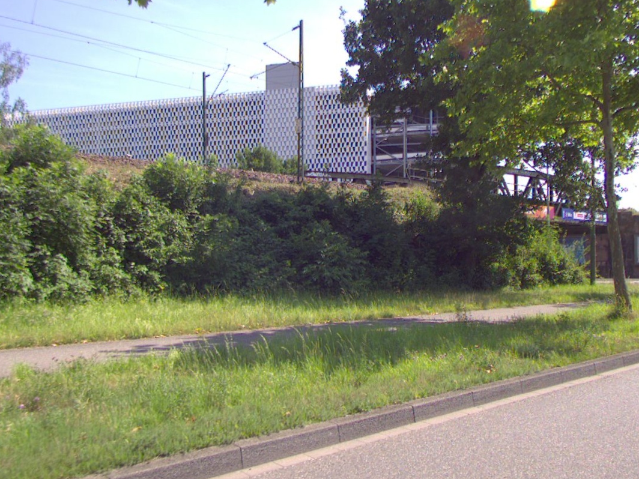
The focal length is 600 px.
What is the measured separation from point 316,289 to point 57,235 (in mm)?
8765

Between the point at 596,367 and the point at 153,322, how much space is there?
8.07 metres

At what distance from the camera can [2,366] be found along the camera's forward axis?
26.2ft

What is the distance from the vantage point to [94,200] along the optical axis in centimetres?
1718

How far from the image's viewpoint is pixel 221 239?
1836 cm

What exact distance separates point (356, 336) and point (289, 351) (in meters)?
1.85

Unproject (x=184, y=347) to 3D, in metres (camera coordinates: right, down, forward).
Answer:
(-2.24, 1.72, 9.74)

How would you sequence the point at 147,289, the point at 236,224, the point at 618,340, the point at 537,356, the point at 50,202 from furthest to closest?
the point at 236,224 → the point at 147,289 → the point at 50,202 → the point at 618,340 → the point at 537,356

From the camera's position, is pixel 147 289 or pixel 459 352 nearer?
pixel 459 352

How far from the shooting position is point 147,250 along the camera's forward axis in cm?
1767

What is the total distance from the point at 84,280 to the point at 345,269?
8913 millimetres

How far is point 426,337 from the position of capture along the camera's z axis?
10.1m

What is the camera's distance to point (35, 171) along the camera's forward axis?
1688 cm

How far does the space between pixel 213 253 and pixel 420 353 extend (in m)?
11.7

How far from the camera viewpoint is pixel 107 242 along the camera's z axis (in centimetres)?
1803

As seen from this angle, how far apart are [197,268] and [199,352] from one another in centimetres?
1081

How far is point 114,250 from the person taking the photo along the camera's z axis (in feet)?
55.4

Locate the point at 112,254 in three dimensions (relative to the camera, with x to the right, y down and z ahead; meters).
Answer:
(-6.31, 0.44, 17.87)

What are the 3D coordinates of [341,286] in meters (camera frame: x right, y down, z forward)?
(0.76, 1.60, 21.28)

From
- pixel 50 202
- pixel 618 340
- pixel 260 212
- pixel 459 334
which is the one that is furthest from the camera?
pixel 260 212

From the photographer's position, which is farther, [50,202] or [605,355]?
[50,202]

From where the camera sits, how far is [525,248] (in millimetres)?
32561

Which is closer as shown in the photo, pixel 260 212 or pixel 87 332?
pixel 87 332
